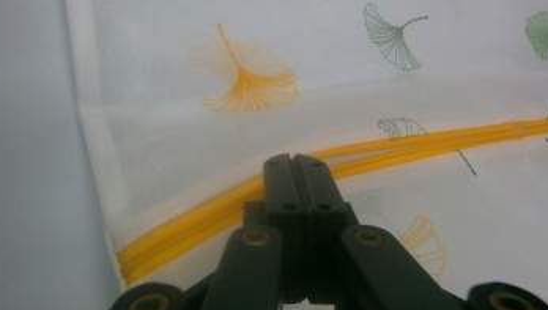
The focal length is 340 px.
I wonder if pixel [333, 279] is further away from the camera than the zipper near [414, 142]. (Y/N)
N
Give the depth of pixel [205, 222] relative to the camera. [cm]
14
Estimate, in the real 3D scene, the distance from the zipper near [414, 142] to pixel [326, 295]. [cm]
16
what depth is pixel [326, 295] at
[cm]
8
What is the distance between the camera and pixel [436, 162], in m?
0.22
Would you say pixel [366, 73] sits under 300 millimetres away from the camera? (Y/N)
Y
